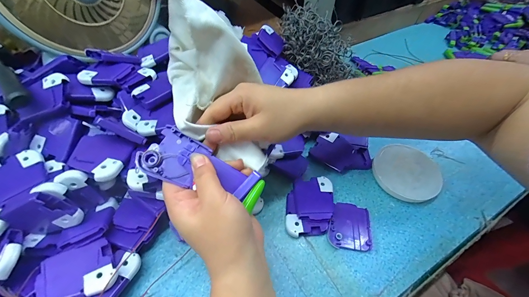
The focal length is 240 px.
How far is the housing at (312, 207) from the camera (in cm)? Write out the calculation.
Edge pixels: (311, 178), (311, 235)
Actual size ≈ 7.5 cm
Size in the image = 235 - 178 = 57 px
Depth = focal length * actual size / size in the image = 240 * 7.5 / 57 = 31.6 cm
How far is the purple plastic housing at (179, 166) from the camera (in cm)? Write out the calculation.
Edge pixels: (150, 146), (245, 198)
Actual size ≈ 10.9 cm
Size in the image = sqrt((245 - 150)^2 + (198 - 146)^2) = 108 px
Depth = focal length * actual size / size in the image = 240 * 10.9 / 108 = 24.2 cm
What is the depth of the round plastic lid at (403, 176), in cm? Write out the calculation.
Edge pixels: (372, 173), (441, 173)
Actual size ≈ 10.0 cm
Size in the image = 441 - 372 = 69 px
Depth = focal length * actual size / size in the image = 240 * 10.0 / 69 = 34.8 cm
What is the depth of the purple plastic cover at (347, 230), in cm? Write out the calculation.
Edge pixels: (349, 203), (349, 249)
Actual size ≈ 6.0 cm
Size in the image = 249 - 203 = 46 px
Depth = focal length * actual size / size in the image = 240 * 6.0 / 46 = 31.3 cm
